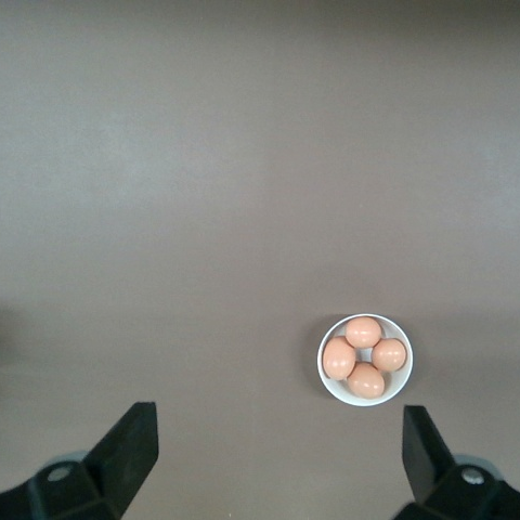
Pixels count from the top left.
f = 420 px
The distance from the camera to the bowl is fifty-three centimetres.
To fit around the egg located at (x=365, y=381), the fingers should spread four centimetres.
